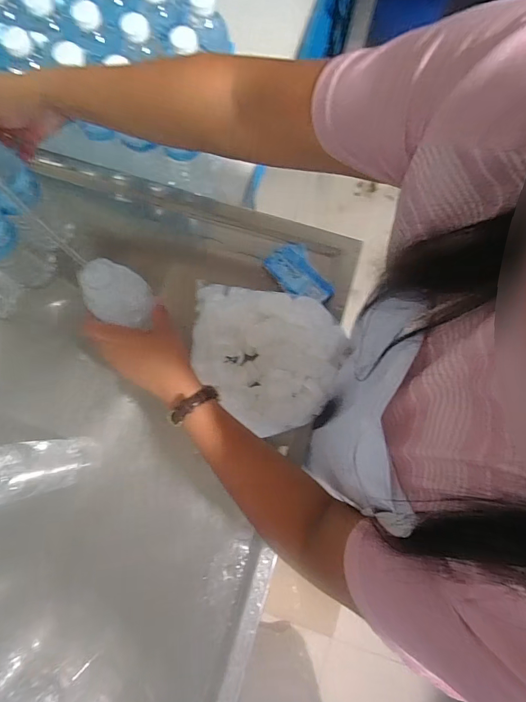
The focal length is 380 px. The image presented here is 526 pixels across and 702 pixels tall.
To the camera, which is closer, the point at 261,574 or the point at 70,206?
the point at 261,574

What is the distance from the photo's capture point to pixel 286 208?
1.916 feet

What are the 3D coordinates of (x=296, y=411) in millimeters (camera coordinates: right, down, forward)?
(43, 78, 489)

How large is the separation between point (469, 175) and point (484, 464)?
0.163 meters

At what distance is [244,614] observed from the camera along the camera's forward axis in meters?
0.481

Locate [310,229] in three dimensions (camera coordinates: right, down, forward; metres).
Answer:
(0.073, -0.187, 0.587)

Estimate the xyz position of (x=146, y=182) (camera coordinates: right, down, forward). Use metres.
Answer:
(-0.183, -0.264, 0.602)

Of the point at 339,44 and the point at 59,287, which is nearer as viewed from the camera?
the point at 59,287

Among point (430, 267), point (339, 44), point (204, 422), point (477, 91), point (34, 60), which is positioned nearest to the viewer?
point (477, 91)

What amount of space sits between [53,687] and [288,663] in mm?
797

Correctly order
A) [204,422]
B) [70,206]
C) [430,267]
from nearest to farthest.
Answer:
[430,267] < [204,422] < [70,206]

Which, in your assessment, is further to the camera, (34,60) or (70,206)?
(70,206)

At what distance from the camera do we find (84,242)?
581 mm

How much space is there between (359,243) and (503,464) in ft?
1.463

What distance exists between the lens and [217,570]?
494 millimetres

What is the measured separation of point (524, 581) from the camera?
172mm

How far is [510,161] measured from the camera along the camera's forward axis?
20.3cm

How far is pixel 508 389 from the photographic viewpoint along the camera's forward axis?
7.91 inches

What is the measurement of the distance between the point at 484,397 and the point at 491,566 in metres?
0.085

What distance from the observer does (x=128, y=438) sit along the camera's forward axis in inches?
21.04

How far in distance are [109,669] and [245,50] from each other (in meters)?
1.214

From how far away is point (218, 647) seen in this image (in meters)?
0.479

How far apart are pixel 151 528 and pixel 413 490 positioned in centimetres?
39.2
